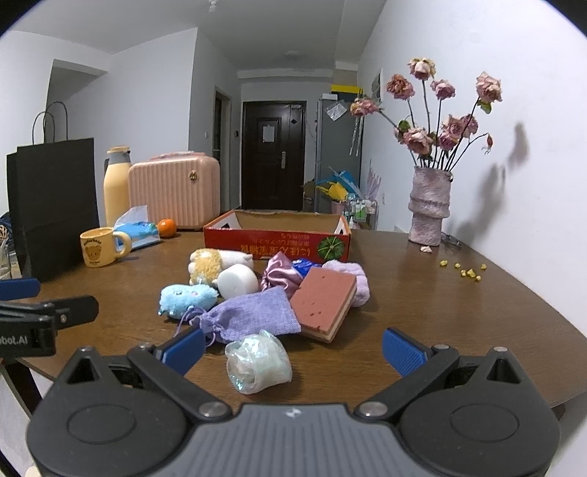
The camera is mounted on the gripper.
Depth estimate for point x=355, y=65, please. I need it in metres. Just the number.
3.13

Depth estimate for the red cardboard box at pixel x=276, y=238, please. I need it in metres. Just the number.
0.59

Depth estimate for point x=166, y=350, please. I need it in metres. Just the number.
0.09

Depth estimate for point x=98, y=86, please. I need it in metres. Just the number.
2.36

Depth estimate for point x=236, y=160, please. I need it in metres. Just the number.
4.60

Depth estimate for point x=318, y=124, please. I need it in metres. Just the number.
3.01

